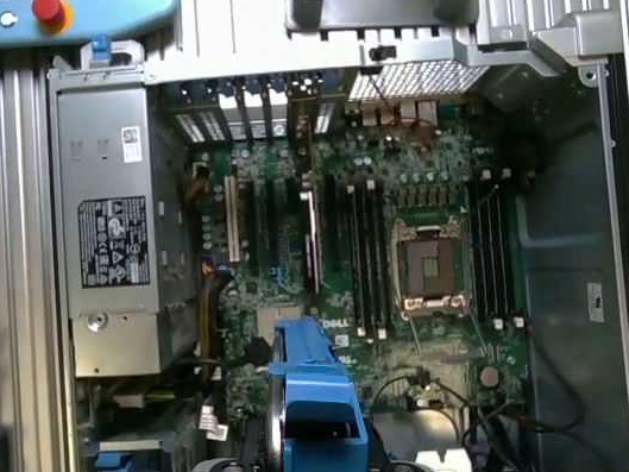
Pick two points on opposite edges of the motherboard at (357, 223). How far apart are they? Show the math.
Real span ~ 29.0 cm
Opposite edges: (349, 115), (372, 399)
Apparent span = sqrt((372 - 349)**2 + (399 - 115)**2) = 285 px
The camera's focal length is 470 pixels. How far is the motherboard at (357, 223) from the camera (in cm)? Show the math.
Depth = focal length * real span / apparent span = 470 * 29.0 / 285 = 47.8 cm
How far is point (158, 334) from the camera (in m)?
0.34
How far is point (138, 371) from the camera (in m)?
0.34
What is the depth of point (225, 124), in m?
0.43
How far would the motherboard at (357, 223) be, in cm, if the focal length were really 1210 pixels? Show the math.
Depth = focal length * real span / apparent span = 1210 * 29.0 / 285 = 123.1 cm
